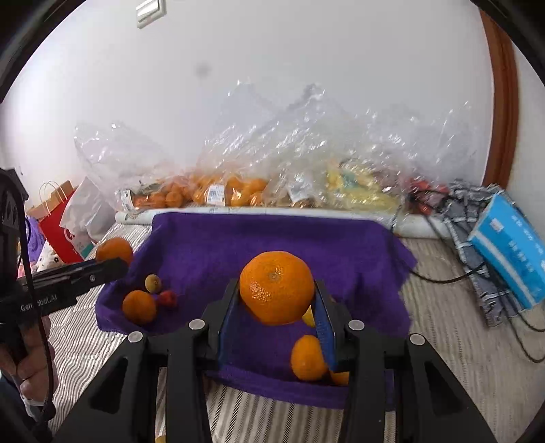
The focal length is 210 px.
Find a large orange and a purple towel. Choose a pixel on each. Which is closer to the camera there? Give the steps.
Large orange: at (277, 282), depth ≈ 10.0 cm
Purple towel: at (196, 253), depth ≈ 29.4 cm
Depths: 10.0 < 29.4
Answer: large orange
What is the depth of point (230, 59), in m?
0.298
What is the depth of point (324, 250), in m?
0.264
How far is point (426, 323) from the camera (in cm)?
16.5
